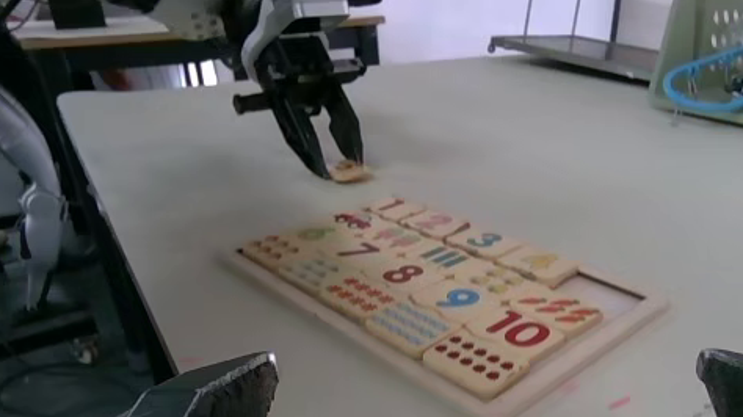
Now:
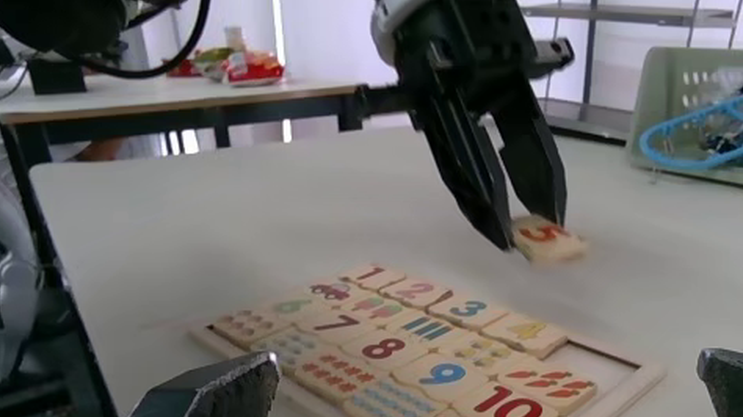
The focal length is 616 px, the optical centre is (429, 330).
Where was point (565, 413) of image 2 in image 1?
[571, 336]
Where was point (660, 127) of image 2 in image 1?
[685, 68]
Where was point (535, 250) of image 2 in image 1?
moved
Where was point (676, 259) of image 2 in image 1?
[689, 200]
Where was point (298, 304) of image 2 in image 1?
[323, 232]
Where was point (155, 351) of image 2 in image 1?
[190, 272]
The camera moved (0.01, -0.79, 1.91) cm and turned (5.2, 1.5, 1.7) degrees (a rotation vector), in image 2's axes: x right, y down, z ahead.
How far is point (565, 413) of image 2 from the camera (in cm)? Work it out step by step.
In image 1: (571, 336)
Lens distortion: small
Corrected for the turn = (571, 336) rotated by (-5.2, -1.5, -1.7) degrees = (556, 388)
Disparity in y = 388 − 413 = -25 px
Pixels from centre = 388 − 330 = 58 px
Depth = (focal length × move down − pixels from centre × move ahead) / disparity = (616 × (-0.79) − 58 × 1.91) / (-25) = (-486.64 − 110.78) / (-25) = -597.42 / (-25) = 23.9 cm
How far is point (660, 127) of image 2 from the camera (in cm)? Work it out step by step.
In image 1: (685, 68)
Lens distortion: small
Corrected for the turn = (685, 68) rotated by (-5.2, -1.5, -1.7) degrees = (651, 127)
Disparity in x = 651 − 660 = -9 px, too small to triangulate
Estimated depth ≈ 58.1 cm
